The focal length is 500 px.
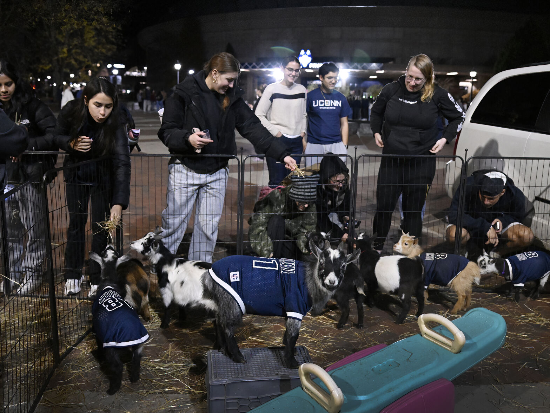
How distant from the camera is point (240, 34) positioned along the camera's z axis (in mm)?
38484

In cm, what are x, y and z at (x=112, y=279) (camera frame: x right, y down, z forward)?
(-131, 59, 402)

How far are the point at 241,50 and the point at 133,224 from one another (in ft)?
111

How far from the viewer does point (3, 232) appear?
3.36 metres

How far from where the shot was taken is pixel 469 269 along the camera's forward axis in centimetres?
456

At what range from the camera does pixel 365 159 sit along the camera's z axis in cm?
1373

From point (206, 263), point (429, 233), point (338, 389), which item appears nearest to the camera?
point (338, 389)

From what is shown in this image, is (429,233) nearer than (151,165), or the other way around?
(429,233)

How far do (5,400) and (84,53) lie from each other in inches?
1346

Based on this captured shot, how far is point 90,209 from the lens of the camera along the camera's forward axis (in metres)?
4.48

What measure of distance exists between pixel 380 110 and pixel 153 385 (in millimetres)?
3846

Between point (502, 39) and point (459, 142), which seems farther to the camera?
point (502, 39)

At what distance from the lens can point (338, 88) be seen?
29.5 m

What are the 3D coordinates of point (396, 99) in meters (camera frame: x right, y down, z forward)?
(1.29, -1.14, 5.38)

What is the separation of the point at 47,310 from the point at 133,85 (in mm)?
72071

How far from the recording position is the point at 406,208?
213 inches

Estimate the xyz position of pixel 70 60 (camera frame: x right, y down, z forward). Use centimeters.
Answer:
(-1348, -958, 3271)

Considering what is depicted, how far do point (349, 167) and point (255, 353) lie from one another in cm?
921

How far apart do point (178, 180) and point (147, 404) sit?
2.05 m

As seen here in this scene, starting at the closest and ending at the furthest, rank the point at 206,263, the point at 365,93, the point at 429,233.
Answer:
1. the point at 206,263
2. the point at 429,233
3. the point at 365,93

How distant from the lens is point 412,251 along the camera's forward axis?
5.07 metres

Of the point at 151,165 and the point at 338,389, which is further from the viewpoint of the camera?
the point at 151,165

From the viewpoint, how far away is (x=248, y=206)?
804 cm
